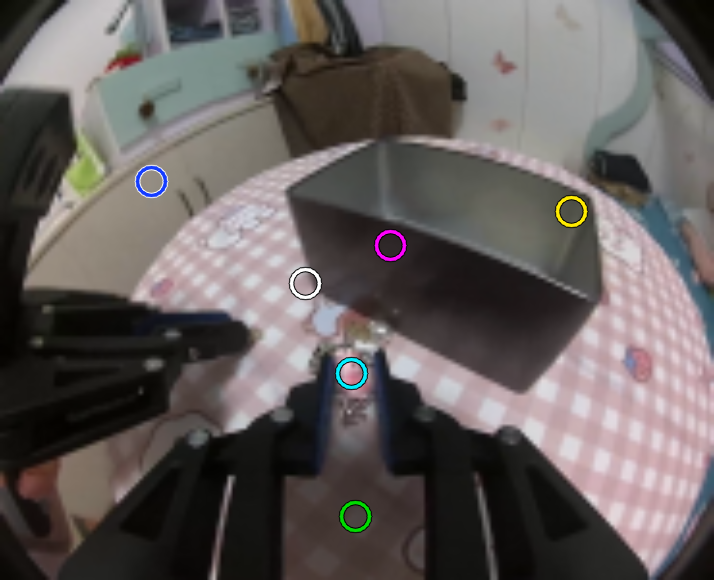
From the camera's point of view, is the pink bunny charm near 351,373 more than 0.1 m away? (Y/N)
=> Y.
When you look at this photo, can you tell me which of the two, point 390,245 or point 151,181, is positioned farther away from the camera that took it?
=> Point 151,181.
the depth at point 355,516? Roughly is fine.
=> 0.09 m.
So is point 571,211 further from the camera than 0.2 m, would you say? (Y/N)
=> N.
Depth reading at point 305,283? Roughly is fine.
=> 0.18 m.
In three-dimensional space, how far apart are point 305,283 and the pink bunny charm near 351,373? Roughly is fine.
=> 0.08 m.
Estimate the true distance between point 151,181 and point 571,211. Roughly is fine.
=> 0.81 m.
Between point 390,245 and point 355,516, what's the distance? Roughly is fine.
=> 0.11 m.
